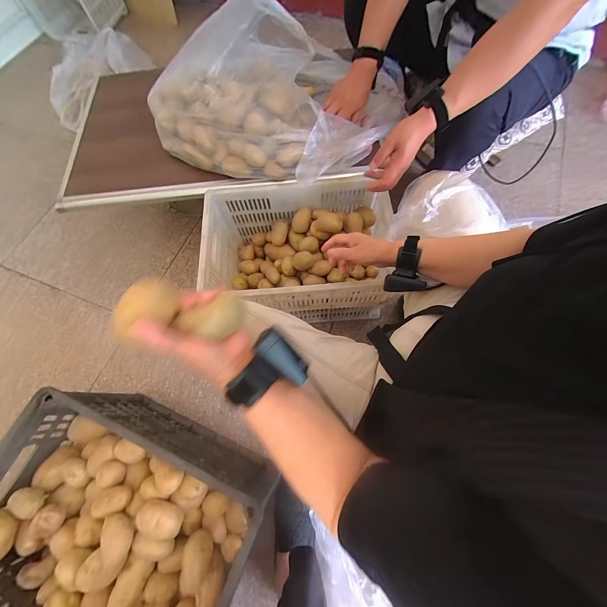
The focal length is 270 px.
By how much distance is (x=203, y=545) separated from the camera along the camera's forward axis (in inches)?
18.09

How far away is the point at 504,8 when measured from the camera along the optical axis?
0.528 m

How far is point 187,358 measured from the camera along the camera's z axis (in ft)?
0.895

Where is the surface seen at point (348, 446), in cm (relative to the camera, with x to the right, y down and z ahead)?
(4.8, 15.3, 28.6)

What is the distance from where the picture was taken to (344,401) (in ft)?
1.266

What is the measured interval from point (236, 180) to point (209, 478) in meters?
0.689

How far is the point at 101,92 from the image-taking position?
0.904 m

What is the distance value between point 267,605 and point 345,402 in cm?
62.4

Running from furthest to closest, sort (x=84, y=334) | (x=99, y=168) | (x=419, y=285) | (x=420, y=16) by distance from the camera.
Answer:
(x=84, y=334)
(x=99, y=168)
(x=420, y=16)
(x=419, y=285)

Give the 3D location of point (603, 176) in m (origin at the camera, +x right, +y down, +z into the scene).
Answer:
(1.087, -0.461, 0.969)

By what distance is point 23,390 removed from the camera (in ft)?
2.662

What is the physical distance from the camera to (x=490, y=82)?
1.542 feet

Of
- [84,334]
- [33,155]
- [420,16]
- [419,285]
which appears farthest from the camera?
[33,155]

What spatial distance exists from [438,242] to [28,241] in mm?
1454

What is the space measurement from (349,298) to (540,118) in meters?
0.798

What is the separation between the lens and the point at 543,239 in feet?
1.164

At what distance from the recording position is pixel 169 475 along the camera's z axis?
1.539ft

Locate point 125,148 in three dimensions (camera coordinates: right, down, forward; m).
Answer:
(-0.540, -0.469, 0.810)

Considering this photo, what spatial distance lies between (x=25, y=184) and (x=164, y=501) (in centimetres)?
154.3

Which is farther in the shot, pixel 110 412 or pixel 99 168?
pixel 99 168

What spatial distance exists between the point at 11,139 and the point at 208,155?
1.413 metres
